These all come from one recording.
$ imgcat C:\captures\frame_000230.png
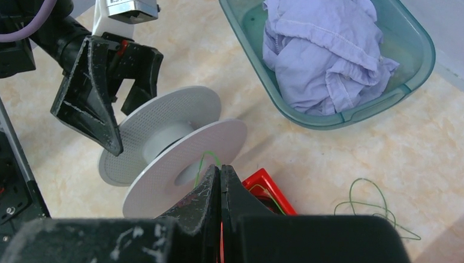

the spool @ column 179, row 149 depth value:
11 inches.
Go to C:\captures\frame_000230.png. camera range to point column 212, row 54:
21 inches.
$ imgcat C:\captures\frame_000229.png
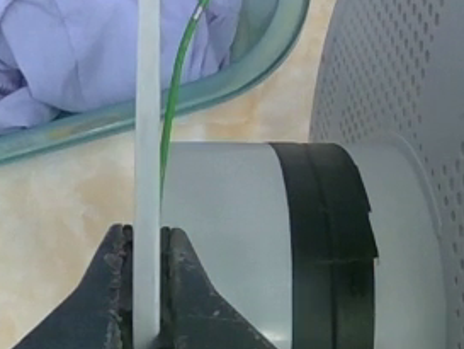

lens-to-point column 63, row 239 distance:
17 inches.
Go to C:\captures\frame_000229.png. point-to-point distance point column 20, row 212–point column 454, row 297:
13 inches.
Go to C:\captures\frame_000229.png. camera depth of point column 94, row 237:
17 inches.
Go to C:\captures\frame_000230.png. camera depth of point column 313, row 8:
17 inches.
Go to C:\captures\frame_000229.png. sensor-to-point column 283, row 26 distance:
15 inches.
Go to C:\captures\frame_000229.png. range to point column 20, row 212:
17 inches.
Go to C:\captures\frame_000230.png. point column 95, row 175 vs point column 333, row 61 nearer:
Point column 333, row 61.
